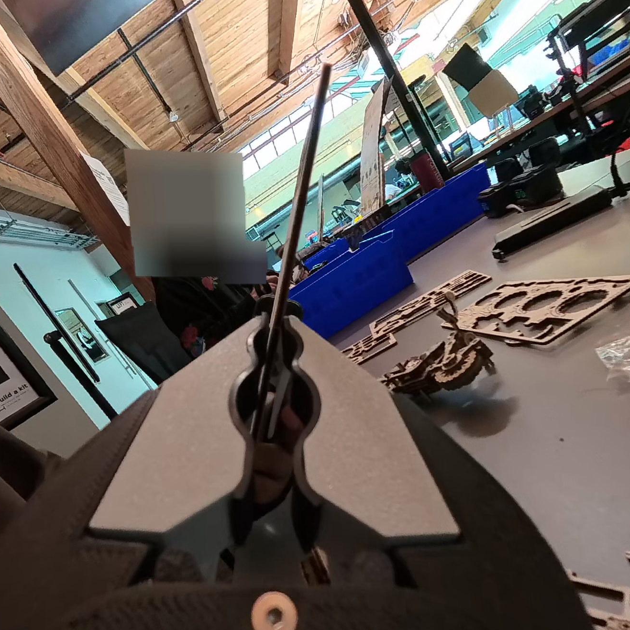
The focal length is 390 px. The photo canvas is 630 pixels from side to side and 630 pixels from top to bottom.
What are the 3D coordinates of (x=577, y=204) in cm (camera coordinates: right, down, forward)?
(32.4, -13.2, 53.9)

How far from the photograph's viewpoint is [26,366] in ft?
2.458

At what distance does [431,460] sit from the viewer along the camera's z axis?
0.252 feet

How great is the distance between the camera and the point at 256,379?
0.103 metres

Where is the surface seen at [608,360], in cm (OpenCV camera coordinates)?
(17.7, 3.2, 25.5)

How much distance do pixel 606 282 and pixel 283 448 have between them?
297 mm

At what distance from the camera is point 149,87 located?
458.8 cm

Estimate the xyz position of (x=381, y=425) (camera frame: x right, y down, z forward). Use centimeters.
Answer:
(1.4, 2.5, 8.5)

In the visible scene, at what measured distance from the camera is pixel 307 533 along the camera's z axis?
0.240ft

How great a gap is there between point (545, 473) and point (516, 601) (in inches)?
7.01

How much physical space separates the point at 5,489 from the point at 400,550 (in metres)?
0.363

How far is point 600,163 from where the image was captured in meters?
0.760

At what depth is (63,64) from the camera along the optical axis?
2074mm

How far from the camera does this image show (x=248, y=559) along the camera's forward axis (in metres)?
0.257

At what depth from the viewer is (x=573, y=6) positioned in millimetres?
5385
